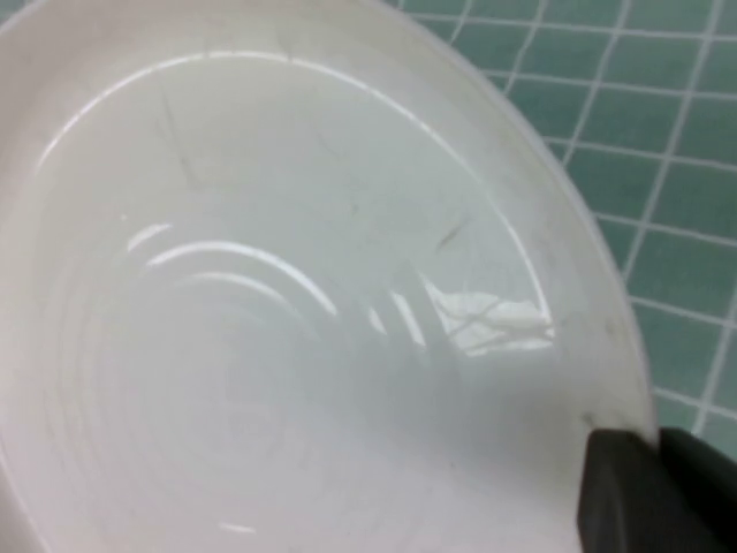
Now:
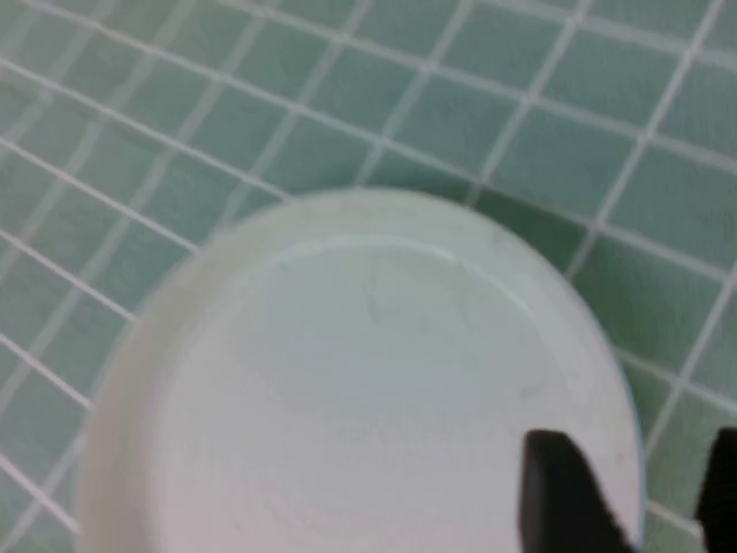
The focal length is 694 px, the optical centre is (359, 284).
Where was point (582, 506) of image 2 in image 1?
on the gripper
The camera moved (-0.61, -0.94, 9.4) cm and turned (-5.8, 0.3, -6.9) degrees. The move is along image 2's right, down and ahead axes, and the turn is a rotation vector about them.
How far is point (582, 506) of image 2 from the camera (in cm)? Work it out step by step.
Same point in image 1: it moves with the camera, so can't triangulate
Depth: about 8.7 cm
